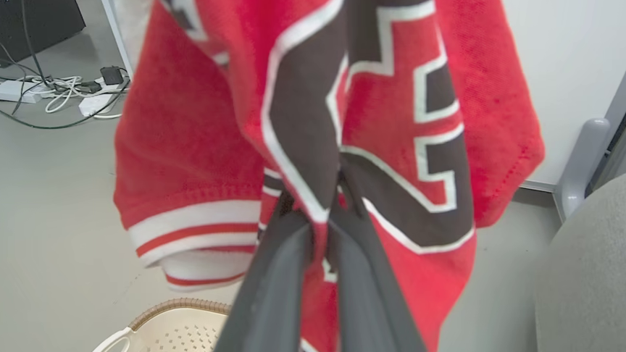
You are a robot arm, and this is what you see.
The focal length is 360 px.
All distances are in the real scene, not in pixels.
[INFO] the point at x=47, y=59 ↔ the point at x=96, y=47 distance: 0.219 m
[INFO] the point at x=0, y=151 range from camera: 1.008 m
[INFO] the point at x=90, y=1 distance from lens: 2.325 m
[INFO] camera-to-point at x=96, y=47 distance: 1.690 m
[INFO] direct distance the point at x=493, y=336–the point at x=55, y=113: 1.365 m
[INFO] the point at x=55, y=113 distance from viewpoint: 1.161 m
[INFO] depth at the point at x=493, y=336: 0.555 m
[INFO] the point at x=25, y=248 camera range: 0.737 m
